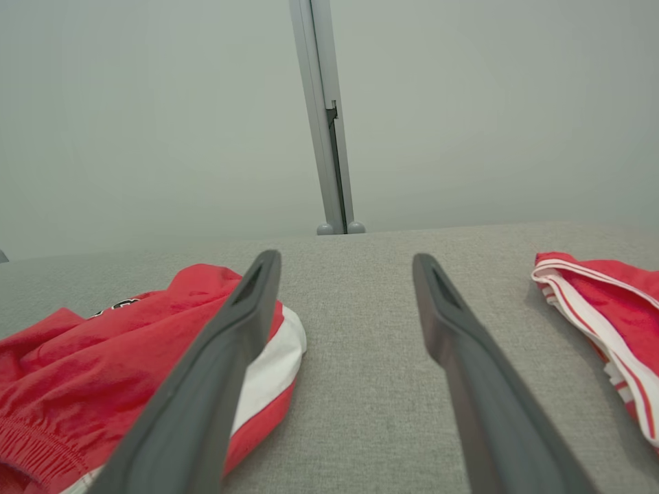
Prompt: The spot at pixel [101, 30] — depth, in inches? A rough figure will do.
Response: 25

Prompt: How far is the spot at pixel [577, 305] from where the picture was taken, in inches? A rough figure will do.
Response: 9

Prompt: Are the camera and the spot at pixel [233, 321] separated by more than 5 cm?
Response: Yes

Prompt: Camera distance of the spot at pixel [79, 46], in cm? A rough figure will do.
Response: 65

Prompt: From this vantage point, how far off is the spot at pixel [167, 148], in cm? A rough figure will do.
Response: 72

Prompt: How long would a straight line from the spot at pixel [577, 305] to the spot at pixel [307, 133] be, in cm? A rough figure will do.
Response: 55

